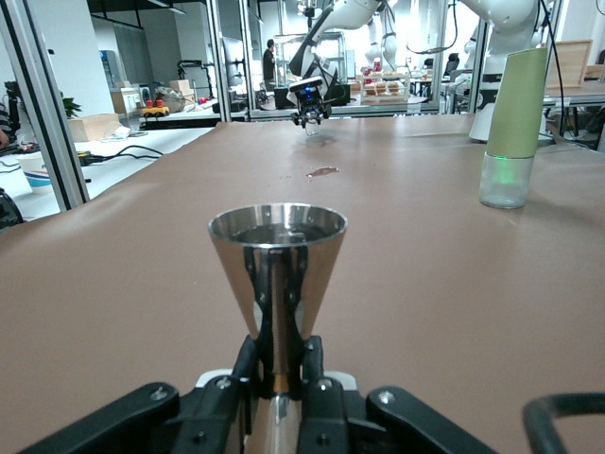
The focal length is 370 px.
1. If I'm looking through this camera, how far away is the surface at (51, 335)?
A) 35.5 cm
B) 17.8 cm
A
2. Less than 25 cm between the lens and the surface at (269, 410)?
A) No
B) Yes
B
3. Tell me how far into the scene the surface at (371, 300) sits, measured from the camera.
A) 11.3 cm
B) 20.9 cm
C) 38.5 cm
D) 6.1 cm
C
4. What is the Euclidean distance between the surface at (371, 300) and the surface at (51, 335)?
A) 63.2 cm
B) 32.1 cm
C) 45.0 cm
B
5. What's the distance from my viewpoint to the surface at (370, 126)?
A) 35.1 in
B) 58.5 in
B
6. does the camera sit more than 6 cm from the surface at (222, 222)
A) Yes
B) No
A
